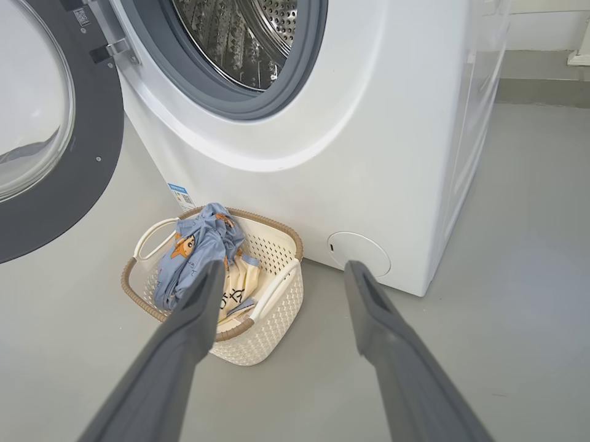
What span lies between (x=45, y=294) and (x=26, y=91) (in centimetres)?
50.6

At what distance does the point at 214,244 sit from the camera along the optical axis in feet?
1.651

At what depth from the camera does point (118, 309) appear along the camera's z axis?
598 mm

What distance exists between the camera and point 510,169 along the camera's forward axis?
676mm

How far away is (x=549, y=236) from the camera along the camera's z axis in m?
0.536

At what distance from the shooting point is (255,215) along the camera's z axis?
51.6 cm

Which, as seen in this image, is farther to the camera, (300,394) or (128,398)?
(300,394)

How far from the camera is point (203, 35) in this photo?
1.587ft

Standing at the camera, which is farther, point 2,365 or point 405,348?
point 2,365

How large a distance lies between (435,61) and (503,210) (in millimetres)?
458

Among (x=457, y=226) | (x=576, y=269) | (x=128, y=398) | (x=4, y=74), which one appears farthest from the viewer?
(x=457, y=226)

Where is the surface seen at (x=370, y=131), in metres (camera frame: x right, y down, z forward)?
(0.079, -0.094, 0.323)

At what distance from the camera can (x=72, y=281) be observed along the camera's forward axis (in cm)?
68.9

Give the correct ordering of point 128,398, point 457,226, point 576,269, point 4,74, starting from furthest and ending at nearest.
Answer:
point 457,226 > point 576,269 > point 4,74 > point 128,398

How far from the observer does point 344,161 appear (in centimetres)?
37.0

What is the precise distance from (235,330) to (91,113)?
39.8 cm

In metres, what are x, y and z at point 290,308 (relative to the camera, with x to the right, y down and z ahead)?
(-0.007, 0.129, 0.450)

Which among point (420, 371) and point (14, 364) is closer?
point (420, 371)

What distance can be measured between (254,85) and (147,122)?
21.6 centimetres

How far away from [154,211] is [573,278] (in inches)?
35.63

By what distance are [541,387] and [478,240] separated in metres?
0.247

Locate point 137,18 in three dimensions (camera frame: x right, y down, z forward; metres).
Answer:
(-0.221, -0.287, 0.405)

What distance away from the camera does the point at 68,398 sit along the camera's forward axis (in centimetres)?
47.6
